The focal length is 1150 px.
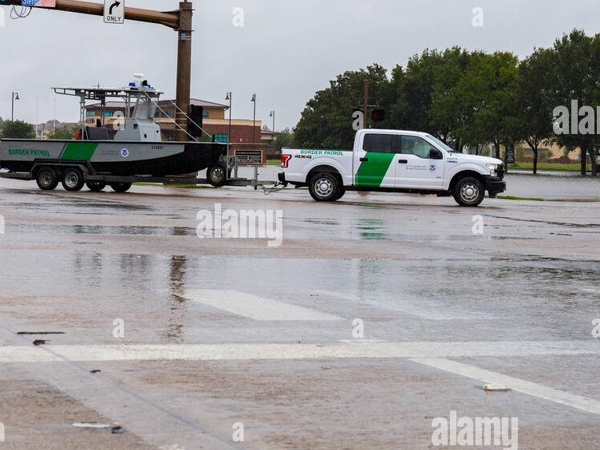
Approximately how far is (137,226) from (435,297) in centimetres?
892

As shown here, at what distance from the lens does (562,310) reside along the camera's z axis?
976cm

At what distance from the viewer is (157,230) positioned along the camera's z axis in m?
17.5

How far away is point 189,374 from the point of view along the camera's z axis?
254 inches

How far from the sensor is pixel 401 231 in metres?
19.2

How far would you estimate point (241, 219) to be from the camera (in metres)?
21.1

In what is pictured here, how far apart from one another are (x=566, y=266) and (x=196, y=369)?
8165 mm

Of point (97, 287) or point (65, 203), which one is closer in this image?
point (97, 287)

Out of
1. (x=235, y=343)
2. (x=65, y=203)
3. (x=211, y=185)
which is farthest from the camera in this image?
(x=211, y=185)

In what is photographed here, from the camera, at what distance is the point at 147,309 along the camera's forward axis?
9010mm

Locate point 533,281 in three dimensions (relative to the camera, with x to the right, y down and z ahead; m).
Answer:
(2.43, 0.59, 12.07)

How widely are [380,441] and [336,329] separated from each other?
325 centimetres

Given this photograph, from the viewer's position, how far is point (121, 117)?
3202 cm

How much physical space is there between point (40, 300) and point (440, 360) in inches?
146

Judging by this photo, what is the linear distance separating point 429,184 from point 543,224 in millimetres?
7328

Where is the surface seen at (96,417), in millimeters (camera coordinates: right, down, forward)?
(-944, 896, 5271)

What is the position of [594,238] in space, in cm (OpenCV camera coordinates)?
(477, 23, 1888)

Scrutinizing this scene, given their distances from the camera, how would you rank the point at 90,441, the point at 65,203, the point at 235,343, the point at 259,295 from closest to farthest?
the point at 90,441 → the point at 235,343 → the point at 259,295 → the point at 65,203

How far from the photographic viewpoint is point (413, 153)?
98.2 ft

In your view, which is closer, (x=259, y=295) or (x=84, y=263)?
(x=259, y=295)

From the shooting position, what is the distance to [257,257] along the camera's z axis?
543 inches

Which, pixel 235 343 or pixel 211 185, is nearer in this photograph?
pixel 235 343

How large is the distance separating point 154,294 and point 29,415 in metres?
4.67
